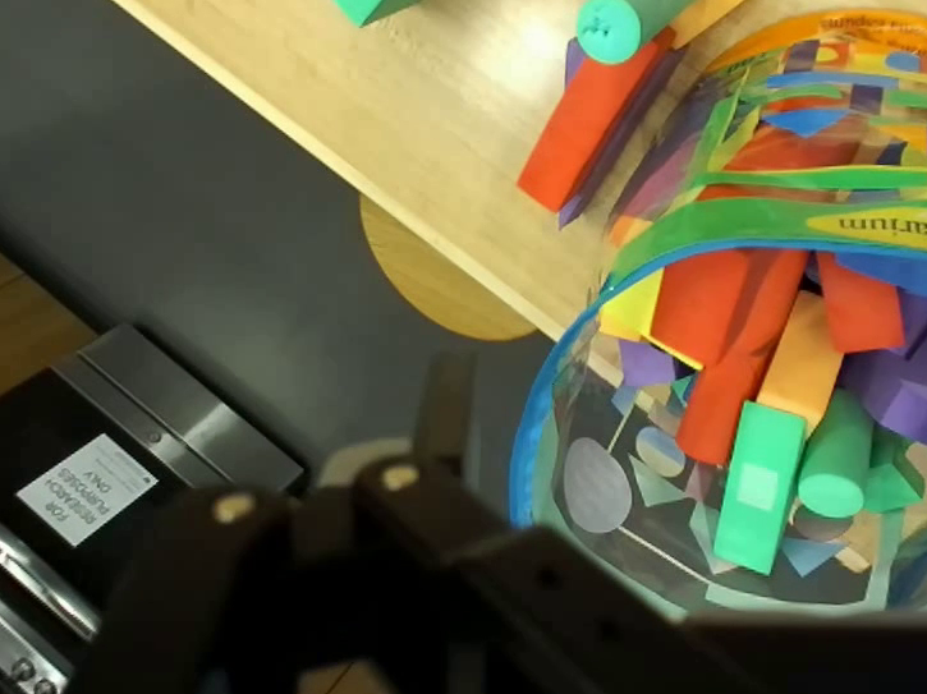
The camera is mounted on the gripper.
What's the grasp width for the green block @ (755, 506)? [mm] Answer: 38 mm
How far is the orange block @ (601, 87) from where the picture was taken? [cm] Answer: 59.8 cm
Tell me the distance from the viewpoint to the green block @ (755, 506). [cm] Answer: 57.0 cm
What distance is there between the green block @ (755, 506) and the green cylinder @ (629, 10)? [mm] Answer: 301 mm
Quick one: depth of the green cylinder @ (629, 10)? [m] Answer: 0.488 m
